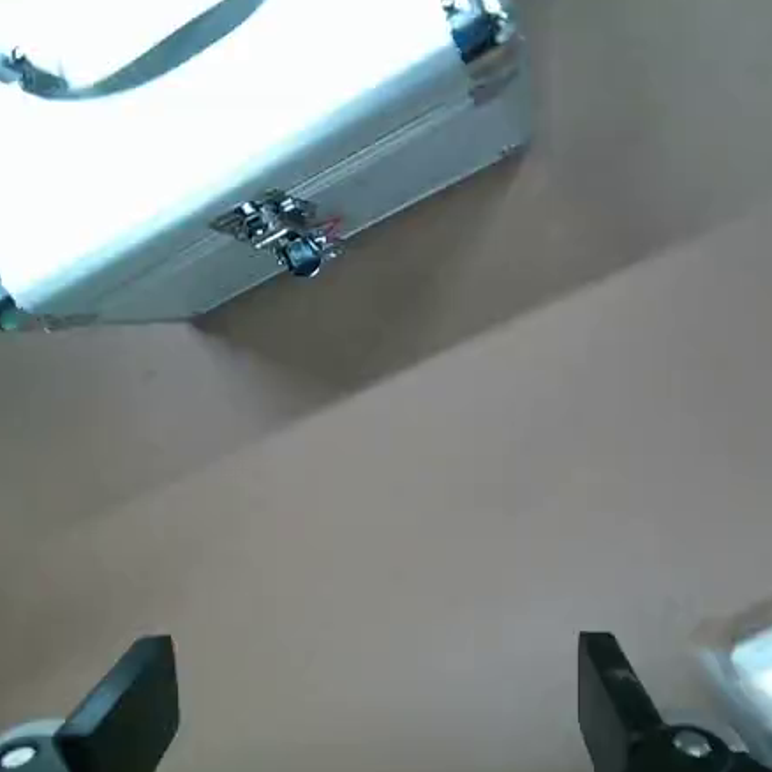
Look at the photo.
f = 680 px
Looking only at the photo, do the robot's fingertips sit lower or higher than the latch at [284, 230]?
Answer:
lower
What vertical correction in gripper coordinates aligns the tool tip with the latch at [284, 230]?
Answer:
up by 11.2 centimetres
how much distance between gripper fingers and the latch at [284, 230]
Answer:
19.7 centimetres
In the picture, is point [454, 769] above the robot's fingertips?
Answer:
no
